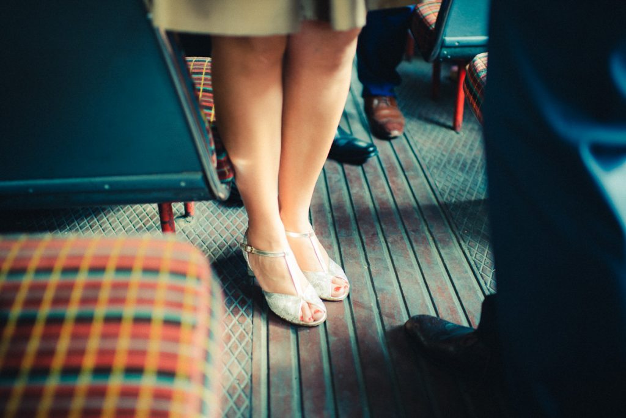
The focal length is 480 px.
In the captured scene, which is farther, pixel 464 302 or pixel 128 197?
pixel 464 302

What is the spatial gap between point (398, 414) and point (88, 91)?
0.79m

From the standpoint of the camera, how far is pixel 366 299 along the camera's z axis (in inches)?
46.1

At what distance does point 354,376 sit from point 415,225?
572 mm

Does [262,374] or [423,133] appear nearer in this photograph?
[262,374]

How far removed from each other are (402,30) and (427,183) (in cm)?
60

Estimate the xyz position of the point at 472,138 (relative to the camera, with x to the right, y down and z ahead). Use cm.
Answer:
(62, -28, 186)

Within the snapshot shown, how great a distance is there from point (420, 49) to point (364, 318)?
0.97 m

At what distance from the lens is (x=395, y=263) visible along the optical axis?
1.28 m

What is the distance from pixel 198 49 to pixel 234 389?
0.98 m

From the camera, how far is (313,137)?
97 cm

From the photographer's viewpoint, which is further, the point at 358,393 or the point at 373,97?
the point at 373,97

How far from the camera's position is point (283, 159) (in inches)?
40.2

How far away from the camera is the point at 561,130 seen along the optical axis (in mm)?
525

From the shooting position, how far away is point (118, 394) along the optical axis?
0.41 m

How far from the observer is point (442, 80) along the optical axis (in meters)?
2.31

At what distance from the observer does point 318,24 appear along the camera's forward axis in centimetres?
81

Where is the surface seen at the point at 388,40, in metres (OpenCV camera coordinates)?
(0.28, -0.62, 1.77)

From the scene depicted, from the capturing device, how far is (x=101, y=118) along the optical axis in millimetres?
764

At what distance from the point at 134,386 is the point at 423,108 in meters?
1.86

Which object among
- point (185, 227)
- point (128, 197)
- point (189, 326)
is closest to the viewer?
point (189, 326)

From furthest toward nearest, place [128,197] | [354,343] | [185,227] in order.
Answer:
[185,227] → [354,343] → [128,197]

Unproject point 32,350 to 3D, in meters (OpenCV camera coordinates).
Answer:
(-0.25, 0.13, 0.43)
